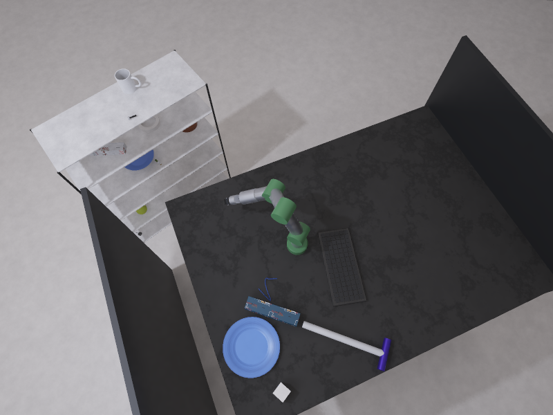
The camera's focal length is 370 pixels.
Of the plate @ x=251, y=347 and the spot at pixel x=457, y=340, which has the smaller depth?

The plate @ x=251, y=347

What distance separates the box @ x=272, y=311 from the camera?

137 centimeters

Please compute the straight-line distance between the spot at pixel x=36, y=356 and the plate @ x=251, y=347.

158 centimeters

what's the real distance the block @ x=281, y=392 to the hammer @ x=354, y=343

31 centimeters

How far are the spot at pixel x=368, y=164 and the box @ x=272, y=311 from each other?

78 centimeters

